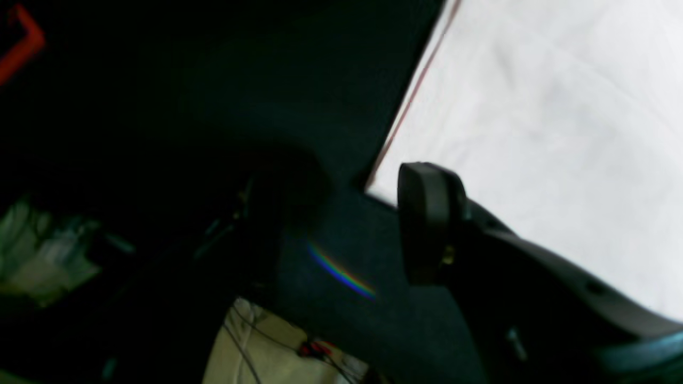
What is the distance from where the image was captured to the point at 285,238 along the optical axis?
135 millimetres

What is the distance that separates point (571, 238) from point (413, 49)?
136mm

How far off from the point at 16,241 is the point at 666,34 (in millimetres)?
391

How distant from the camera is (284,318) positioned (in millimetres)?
130

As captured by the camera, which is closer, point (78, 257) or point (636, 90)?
point (78, 257)

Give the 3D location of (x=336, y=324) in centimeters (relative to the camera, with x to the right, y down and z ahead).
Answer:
(-0.5, 6.0, 13.3)

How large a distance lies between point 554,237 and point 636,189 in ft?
0.225

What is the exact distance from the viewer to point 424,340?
0.140 metres

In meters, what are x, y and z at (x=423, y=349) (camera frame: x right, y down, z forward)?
(0.037, 0.074, 0.139)

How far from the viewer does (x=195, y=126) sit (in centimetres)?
13.6

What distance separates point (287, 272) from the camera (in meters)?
0.133

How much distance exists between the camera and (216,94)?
0.460 ft

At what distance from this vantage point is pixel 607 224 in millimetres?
165

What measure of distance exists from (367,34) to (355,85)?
0.101ft

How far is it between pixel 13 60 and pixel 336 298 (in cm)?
18.4

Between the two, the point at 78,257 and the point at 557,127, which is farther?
the point at 557,127

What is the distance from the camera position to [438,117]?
15.6 centimetres

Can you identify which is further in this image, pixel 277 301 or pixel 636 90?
pixel 636 90

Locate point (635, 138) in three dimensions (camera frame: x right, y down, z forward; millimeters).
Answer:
(179, -35, 177)

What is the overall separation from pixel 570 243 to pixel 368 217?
0.378 ft

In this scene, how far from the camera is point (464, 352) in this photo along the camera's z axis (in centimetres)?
14.2
